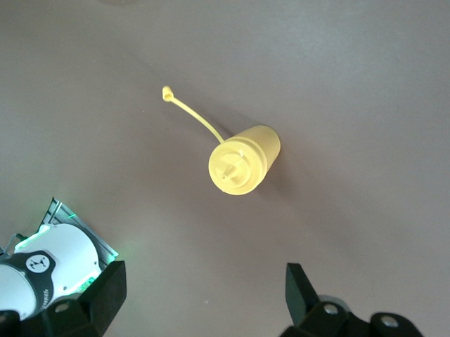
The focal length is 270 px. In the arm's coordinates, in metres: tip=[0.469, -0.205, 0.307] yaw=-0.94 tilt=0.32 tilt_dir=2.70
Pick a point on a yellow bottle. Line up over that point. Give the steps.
Yellow bottle: at (243, 160)
Where the gripper would land: (252, 190)
Error right in the image ≈ -0.008 m
Error up in the image ≈ 0.036 m
Image right, in the arm's axes = (cos(yaw), sin(yaw)) = (cos(-0.94), sin(-0.94)) = (0.590, -0.808)
Image up, in the arm's axes = (-sin(yaw), cos(yaw)) = (0.808, 0.590)
Move = error right × image right + error up × image up = -0.008 × (0.590, -0.808) + 0.036 × (0.808, 0.590) = (0.024, 0.028) m
New position = tip + move = (0.469, -0.205) + (0.024, 0.028) = (0.493, -0.177) m
Length of the move = √(0.024² + 0.028²) = 0.037 m
Lined up before moving (within 0.02 m)? 0.037 ≥ 0.02, so no
